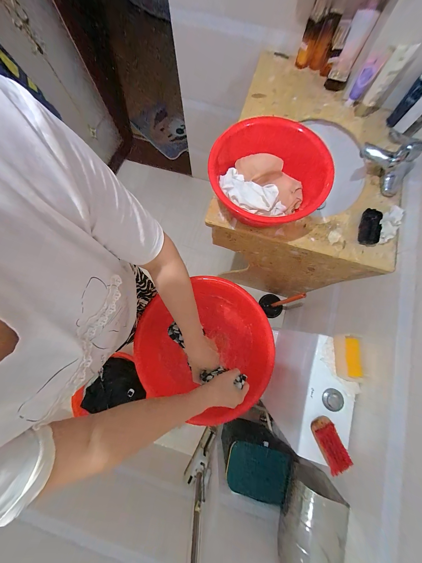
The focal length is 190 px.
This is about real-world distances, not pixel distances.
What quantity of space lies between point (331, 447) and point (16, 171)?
78.3 centimetres

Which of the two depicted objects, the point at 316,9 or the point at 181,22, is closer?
the point at 316,9

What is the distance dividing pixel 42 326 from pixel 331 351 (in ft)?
2.180

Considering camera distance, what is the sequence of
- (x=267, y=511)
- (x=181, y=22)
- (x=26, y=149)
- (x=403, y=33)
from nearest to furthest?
1. (x=26, y=149)
2. (x=403, y=33)
3. (x=267, y=511)
4. (x=181, y=22)

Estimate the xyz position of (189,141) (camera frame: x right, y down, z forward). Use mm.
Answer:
(-150, -988, 1328)

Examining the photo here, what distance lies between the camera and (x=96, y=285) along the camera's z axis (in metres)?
0.252

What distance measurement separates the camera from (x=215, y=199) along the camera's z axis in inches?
24.19

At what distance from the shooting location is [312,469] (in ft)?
2.002

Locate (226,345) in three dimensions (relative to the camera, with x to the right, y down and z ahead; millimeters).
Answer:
(68, 276, 808)

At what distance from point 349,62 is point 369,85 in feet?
0.414

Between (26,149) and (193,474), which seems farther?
(193,474)

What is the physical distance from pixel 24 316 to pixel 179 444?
141.0 cm

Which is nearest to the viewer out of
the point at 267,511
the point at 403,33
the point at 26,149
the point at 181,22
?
the point at 26,149

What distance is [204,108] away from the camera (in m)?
1.034

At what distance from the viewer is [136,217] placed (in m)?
0.262

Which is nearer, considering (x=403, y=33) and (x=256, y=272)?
(x=403, y=33)

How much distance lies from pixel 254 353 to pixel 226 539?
587 millimetres

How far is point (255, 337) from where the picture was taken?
777 millimetres

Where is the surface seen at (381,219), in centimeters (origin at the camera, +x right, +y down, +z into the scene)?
(48.9, -17.7, 54.1)

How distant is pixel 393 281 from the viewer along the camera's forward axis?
0.763 m

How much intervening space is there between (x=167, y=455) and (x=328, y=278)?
1.311m

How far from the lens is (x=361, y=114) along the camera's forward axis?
640 millimetres

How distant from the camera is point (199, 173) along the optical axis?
1515mm
